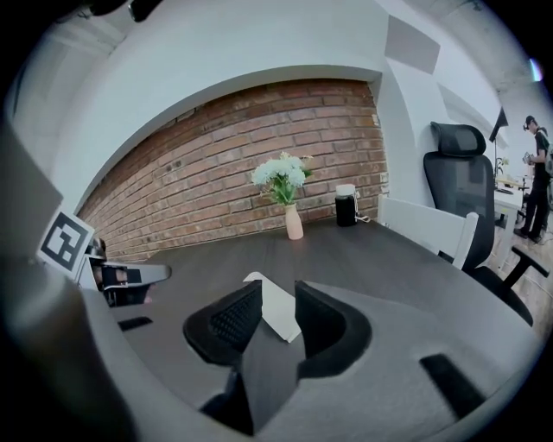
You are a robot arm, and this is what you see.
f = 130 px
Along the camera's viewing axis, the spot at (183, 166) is 55 cm out.
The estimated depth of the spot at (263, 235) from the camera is 58 cm.
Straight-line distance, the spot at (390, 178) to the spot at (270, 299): 76 cm.
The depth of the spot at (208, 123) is 49 cm.
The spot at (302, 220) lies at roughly 62 cm from the camera.
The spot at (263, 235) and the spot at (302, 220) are 20 cm apart.
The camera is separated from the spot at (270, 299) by 22 cm.
